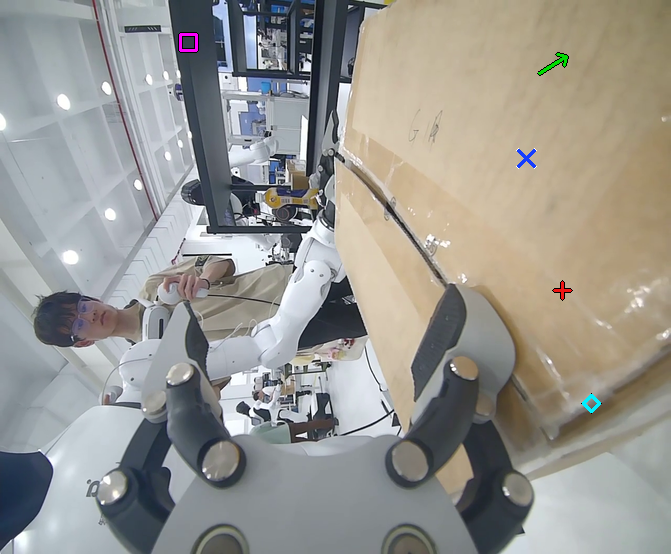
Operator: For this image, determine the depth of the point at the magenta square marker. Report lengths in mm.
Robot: 487 mm
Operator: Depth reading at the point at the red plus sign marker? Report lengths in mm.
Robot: 67 mm
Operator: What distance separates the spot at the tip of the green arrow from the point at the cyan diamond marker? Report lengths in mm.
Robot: 94 mm
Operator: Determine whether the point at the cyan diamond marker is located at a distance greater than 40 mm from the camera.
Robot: yes
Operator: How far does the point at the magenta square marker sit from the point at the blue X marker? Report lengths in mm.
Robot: 702 mm
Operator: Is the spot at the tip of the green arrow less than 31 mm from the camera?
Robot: no
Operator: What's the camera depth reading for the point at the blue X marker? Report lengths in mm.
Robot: 77 mm
